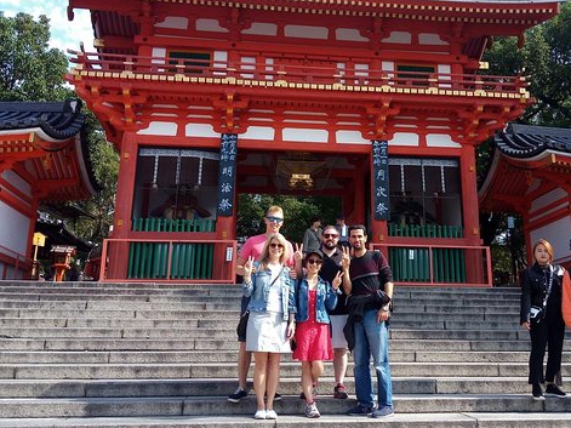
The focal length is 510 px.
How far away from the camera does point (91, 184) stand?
17.6 meters

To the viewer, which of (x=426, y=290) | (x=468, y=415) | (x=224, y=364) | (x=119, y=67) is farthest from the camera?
(x=119, y=67)

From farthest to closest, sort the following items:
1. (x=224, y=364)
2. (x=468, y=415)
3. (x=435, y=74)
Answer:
(x=435, y=74) → (x=224, y=364) → (x=468, y=415)

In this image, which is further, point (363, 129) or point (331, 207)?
point (331, 207)

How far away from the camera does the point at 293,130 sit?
1318 cm

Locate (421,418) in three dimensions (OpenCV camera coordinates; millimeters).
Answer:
(1245, 1871, 4671)

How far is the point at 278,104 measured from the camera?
42.5 ft

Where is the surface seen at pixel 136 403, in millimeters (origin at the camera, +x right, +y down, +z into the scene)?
(-1391, 1777, 5053)

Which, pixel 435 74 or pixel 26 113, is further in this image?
pixel 26 113

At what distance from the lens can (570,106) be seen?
2285 centimetres

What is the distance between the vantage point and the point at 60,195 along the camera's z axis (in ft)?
56.6

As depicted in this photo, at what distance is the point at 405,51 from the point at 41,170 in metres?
10.9

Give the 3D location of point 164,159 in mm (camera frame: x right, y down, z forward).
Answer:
(-2964, -1355, 12989)

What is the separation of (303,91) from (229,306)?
5.98m

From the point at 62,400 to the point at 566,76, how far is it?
23.4 metres

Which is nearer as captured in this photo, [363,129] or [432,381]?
[432,381]

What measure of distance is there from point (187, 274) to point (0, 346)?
16.9ft

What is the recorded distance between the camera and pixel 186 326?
7721 mm

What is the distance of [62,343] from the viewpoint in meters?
6.95

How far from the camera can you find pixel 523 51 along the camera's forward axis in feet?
70.3

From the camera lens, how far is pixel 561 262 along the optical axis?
45.1 ft

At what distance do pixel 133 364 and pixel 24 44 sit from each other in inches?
874

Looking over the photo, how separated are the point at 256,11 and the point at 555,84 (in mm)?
15529
